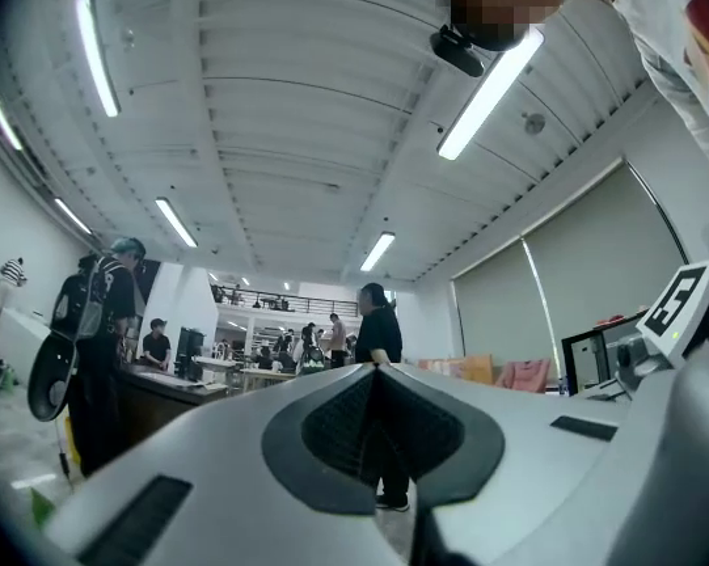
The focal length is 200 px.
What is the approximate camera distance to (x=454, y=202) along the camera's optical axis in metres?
2.299

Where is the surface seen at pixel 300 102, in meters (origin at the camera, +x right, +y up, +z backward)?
(-0.494, 1.510, -1.283)

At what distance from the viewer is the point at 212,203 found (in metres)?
2.434

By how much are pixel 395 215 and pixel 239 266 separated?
331.8 centimetres

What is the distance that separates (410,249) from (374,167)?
191.2 centimetres

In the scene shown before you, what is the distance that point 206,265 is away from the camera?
3.681 m

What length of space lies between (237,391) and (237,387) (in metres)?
0.108

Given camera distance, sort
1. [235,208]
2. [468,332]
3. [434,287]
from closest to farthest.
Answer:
[235,208], [468,332], [434,287]

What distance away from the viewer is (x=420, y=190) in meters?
2.174

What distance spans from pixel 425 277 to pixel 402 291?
0.678 m

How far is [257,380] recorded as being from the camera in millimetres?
3459

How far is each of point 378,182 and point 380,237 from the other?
0.735 metres

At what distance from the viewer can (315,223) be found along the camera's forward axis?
9.478ft

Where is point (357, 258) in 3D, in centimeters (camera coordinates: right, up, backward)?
(4.6, 46.2, -375.5)

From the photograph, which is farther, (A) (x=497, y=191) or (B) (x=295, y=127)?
(A) (x=497, y=191)

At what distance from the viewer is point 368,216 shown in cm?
259.8

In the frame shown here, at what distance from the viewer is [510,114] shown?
110.6 cm

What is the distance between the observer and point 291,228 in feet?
9.877

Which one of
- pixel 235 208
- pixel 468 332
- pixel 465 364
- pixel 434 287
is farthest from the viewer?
pixel 434 287

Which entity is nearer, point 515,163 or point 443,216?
point 515,163

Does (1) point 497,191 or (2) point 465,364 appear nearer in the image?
(1) point 497,191

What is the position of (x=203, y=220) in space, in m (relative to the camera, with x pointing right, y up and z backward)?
(-2.495, 0.970, -2.777)

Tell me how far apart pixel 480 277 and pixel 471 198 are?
153.8 cm
